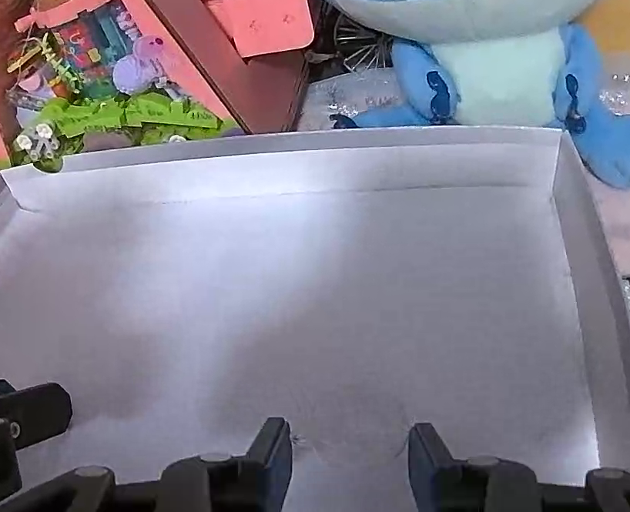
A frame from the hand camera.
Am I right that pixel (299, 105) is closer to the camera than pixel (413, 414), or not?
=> No.
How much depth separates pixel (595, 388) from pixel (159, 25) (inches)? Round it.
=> Approx. 2 in.
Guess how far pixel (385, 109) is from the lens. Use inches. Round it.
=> Approx. 10 in.
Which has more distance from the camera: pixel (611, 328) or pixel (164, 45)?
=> Pixel (164, 45).
